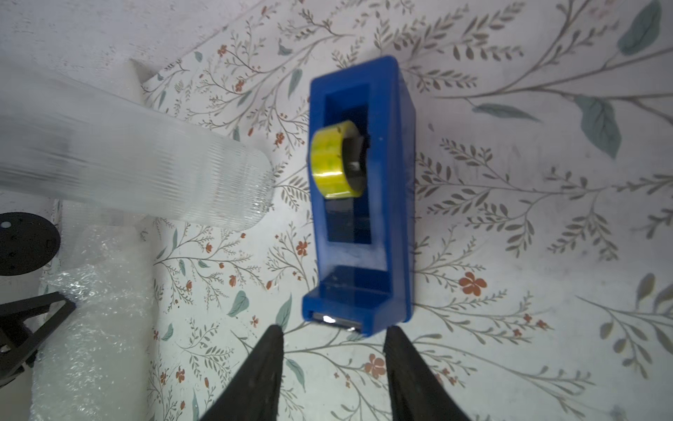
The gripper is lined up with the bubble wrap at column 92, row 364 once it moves 10 inches left and 7 inches down.
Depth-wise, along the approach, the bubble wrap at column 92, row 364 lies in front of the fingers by 4 inches.
